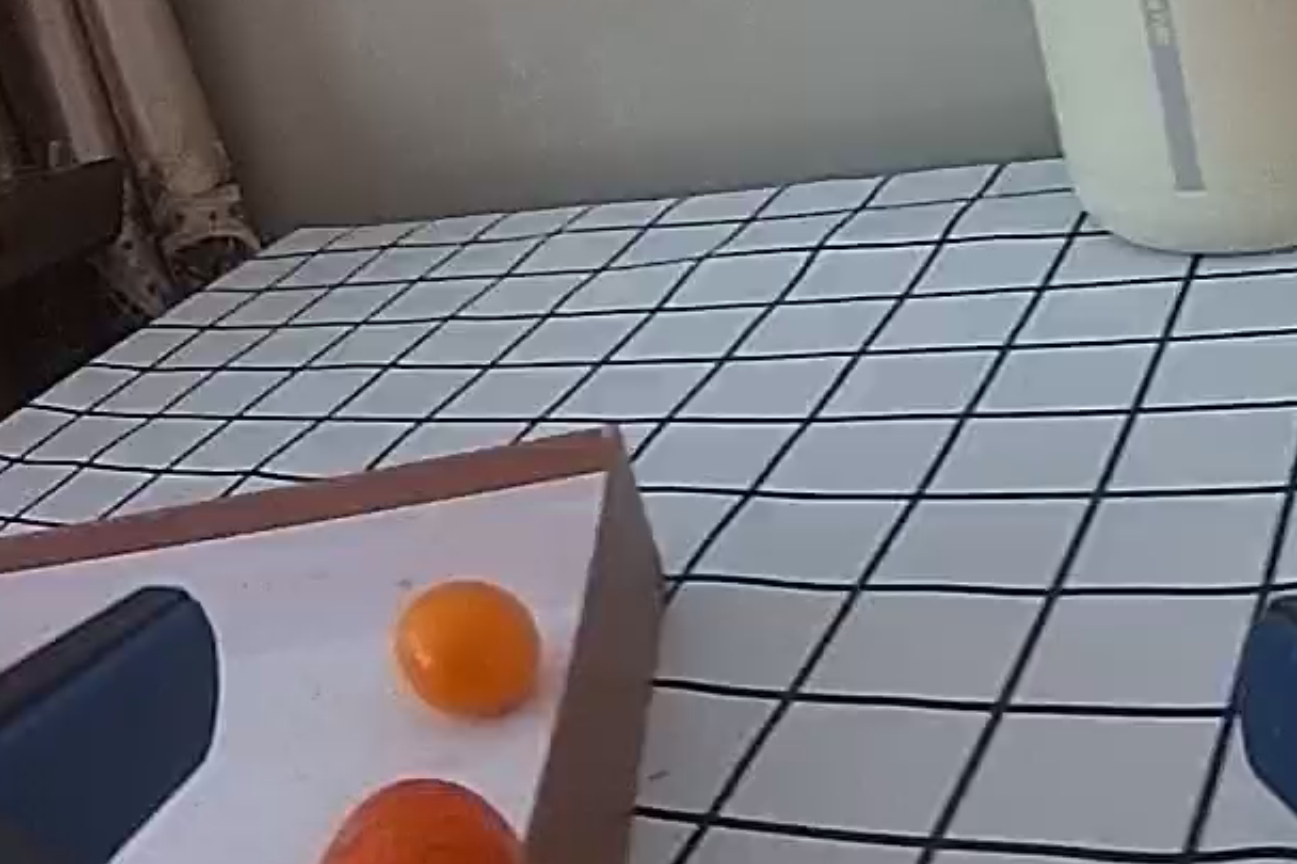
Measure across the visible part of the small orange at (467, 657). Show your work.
Real span ≈ 3.0 cm
Edge pixels: (467, 579), (467, 715)
Span in pixels = 715 - 579 = 136 px
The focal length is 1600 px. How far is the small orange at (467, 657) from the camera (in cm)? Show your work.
Depth = focal length · real span / span in pixels = 1600 · 3.0 / 136 = 35.3 cm
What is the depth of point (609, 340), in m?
0.55
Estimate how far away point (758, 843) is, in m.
0.28
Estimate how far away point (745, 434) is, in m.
0.45
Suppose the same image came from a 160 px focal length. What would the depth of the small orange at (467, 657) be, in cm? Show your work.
Depth = focal length · real span / span in pixels = 160 · 3.0 / 136 = 3.5 cm
